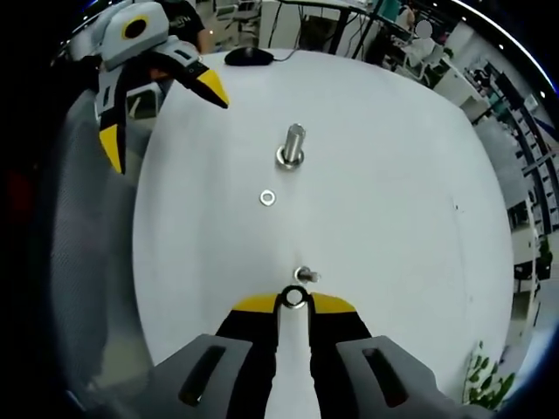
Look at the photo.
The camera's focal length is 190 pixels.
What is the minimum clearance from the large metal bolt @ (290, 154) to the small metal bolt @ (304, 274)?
12 centimeters
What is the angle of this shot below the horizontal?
72 degrees
